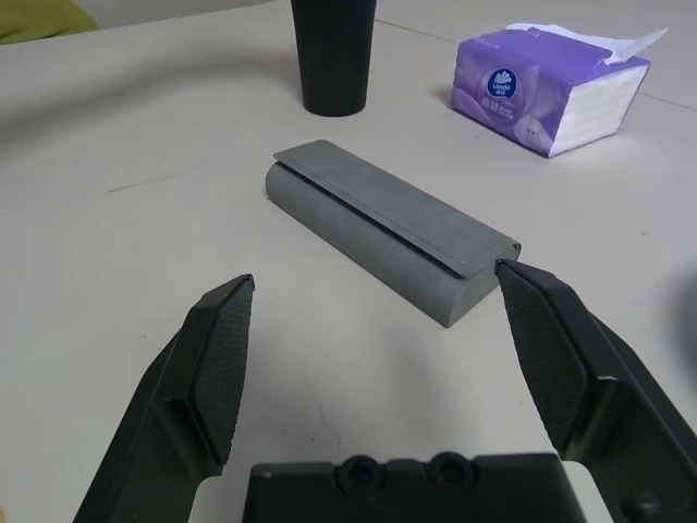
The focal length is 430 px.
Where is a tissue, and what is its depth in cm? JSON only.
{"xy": [555, 87], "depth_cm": 31.3}
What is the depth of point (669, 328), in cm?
21.4
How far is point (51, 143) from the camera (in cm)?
35.5
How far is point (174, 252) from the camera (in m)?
0.26
